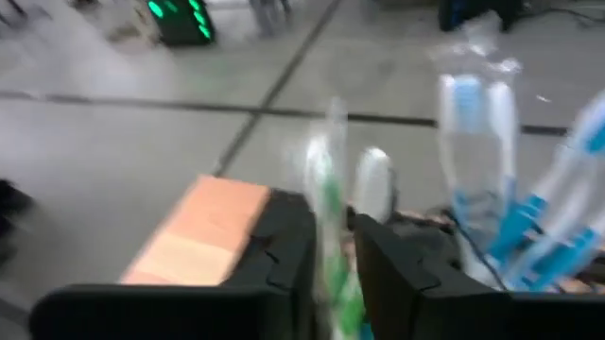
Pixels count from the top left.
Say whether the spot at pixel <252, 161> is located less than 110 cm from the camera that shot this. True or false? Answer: False
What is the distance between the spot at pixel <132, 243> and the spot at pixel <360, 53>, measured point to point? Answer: 195 cm
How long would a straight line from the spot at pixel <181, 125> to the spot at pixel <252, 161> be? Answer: 69 cm
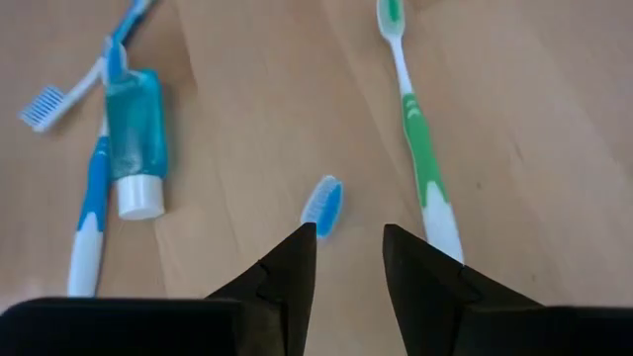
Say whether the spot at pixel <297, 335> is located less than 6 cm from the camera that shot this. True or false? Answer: False
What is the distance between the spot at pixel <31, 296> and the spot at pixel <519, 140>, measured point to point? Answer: 29 cm
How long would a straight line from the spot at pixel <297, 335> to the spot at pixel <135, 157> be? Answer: 15 cm
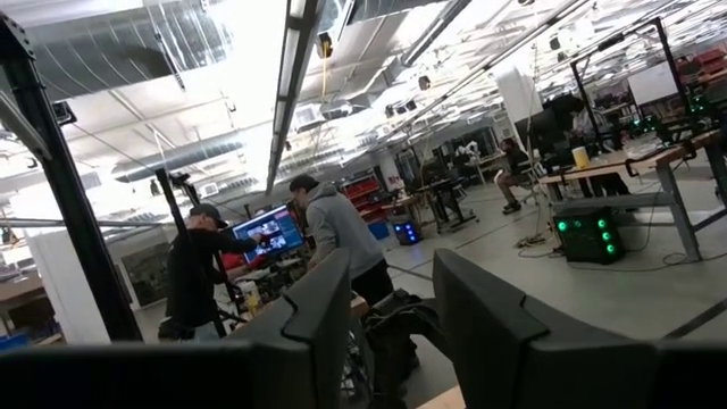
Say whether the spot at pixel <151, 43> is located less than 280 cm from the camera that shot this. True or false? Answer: True
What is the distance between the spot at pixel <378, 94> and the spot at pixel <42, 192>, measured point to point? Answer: 462 cm
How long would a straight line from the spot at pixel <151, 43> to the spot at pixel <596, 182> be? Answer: 391 cm
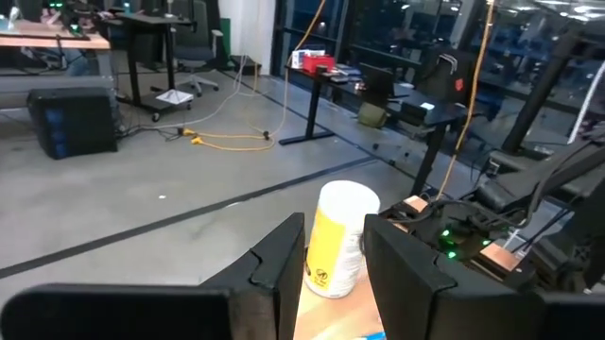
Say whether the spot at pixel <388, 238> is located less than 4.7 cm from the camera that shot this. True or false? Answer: False
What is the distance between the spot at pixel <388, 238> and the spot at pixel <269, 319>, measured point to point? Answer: 4 cm
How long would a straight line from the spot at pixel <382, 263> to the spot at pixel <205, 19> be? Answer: 428 cm
